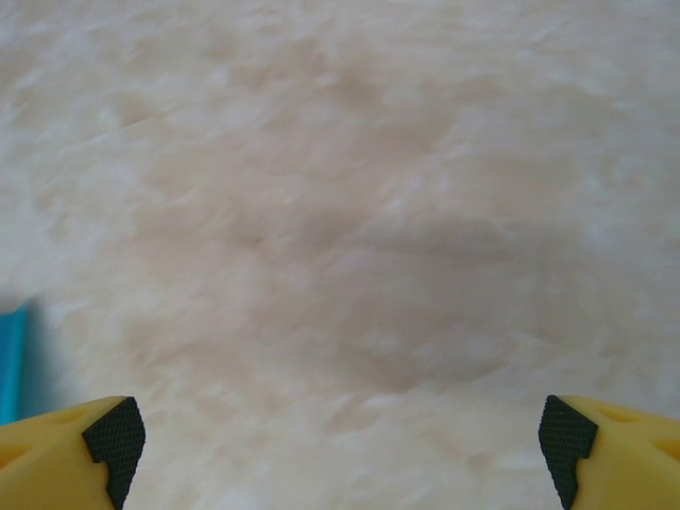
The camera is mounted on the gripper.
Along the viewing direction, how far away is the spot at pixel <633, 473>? 2.6 inches.
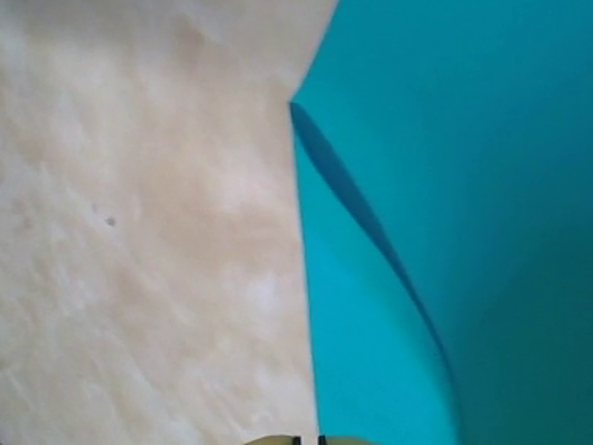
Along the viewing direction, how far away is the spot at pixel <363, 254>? 5.2 inches.
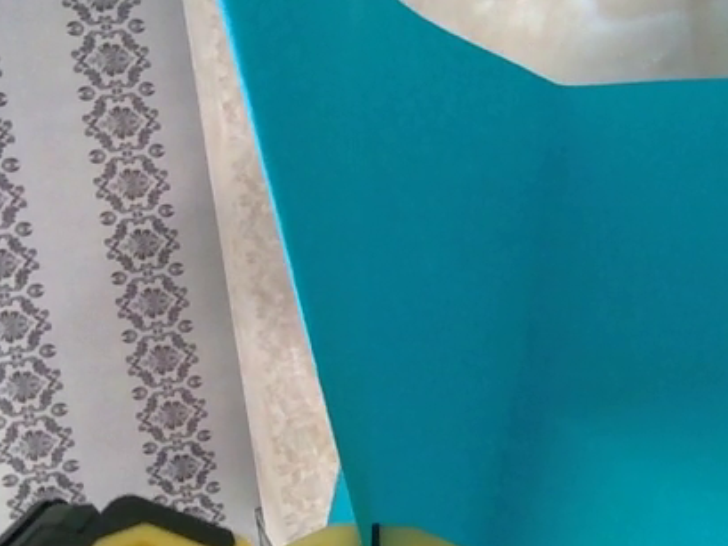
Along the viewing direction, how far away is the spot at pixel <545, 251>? 5.6 inches.
